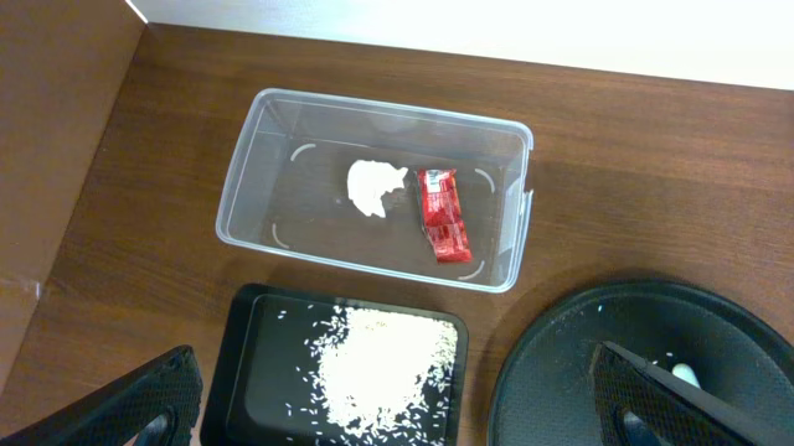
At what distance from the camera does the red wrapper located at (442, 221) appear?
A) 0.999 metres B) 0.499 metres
B) 0.499 metres
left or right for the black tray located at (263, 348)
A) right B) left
B) left
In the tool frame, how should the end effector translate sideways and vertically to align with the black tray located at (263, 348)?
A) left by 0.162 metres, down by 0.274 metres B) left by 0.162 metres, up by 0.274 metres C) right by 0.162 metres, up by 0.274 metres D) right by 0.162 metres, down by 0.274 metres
A) left by 0.162 metres, down by 0.274 metres
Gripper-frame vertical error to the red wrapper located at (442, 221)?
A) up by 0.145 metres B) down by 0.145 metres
B) down by 0.145 metres
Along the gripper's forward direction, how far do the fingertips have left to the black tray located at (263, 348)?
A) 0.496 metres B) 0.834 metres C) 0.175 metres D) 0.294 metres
D) 0.294 metres
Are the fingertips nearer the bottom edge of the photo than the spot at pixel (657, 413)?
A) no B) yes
A) no
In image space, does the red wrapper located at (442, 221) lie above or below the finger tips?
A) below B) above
B) above
